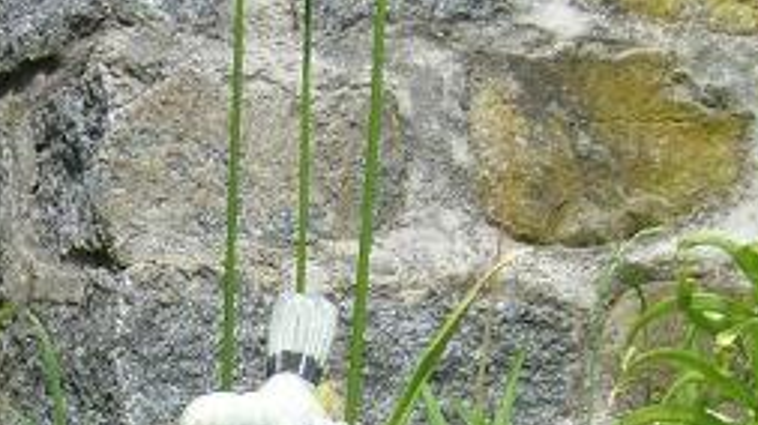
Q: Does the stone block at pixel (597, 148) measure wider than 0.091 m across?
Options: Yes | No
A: Yes
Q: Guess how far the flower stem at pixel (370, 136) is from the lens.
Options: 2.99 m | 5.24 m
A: 2.99 m
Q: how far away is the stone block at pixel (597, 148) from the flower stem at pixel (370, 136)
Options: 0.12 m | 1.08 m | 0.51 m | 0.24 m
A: 0.51 m
